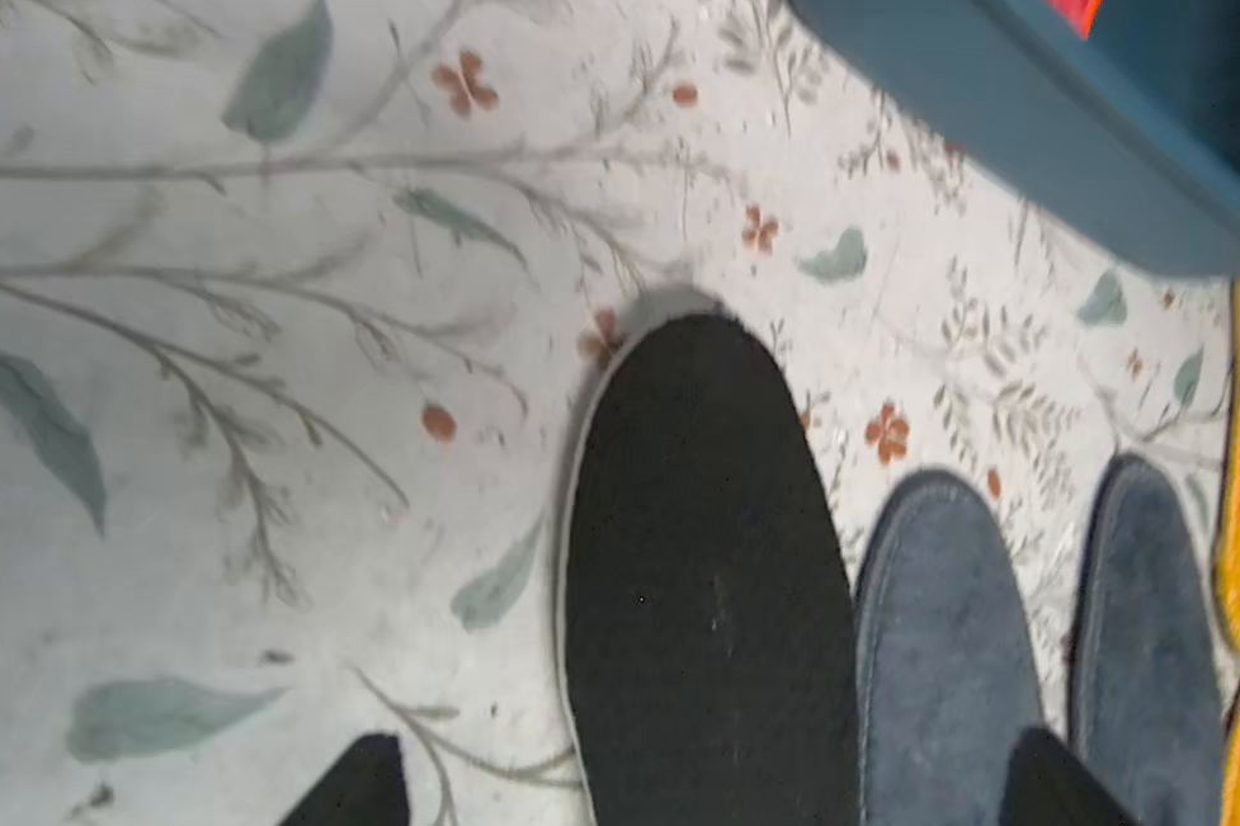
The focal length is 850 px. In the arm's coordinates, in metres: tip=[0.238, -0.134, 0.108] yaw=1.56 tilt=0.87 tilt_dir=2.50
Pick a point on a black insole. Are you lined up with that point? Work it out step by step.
Black insole: pixel (706, 627)
Going straight down, the gripper lands at: (438, 642)
Offset right in the picture ~ 0.062 m
Offset up in the picture ~ -0.002 m
Picture right, in the arm's axes = (cos(yaw), sin(yaw)) = (cos(1.56), sin(1.56)) = (0.011, 1.000)
Picture up, in the arm's axes = (-sin(yaw), cos(yaw)) = (-1.000, 0.011)
Move = offset right * picture right + offset up * picture up = 0.062 * (0.011, 1.000) + (-0.002) * (-1.000, 0.011) = (0.003, 0.062) m
Goal = tip + move = (0.238, -0.134) + (0.003, 0.062) = (0.241, -0.072) m
Distance to move = sqrt(0.003**2 + 0.062**2) = 0.062 m
Lined up (within 0.02 m)? 0.062 >= 0.02, so no
